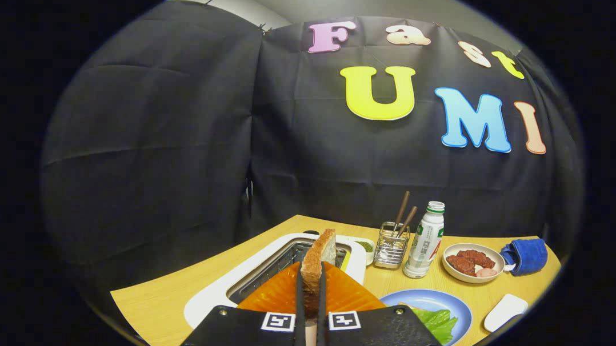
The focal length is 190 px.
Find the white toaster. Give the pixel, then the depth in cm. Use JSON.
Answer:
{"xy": [211, 299], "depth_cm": 10.2}

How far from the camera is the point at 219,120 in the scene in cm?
73.1

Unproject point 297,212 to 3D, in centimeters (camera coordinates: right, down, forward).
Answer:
(-4.9, 20.7, 83.8)

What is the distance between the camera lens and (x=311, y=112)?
0.771 metres

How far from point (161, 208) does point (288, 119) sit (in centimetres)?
68.0

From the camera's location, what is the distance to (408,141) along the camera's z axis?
2.083ft

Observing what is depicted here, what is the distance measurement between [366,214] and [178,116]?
87.1 cm

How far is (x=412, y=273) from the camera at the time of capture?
0.317 metres

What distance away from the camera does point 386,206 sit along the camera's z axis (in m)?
0.672

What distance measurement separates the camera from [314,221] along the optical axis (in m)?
0.740

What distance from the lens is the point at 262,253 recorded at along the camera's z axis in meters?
0.196

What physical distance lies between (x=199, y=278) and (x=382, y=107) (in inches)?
34.57

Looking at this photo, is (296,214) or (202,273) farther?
(296,214)

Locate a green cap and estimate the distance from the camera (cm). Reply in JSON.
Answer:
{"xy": [436, 207], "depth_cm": 30.7}

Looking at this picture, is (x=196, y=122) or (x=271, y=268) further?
(x=196, y=122)

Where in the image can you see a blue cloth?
[525,255]

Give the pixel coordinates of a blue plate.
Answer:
(460, 308)

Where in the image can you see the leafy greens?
[437, 322]

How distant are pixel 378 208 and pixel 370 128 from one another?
36.4 centimetres

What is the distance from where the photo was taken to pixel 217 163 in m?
0.752

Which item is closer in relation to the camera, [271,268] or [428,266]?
[271,268]

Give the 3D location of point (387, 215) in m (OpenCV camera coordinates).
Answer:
(0.311, 0.187, 0.670)
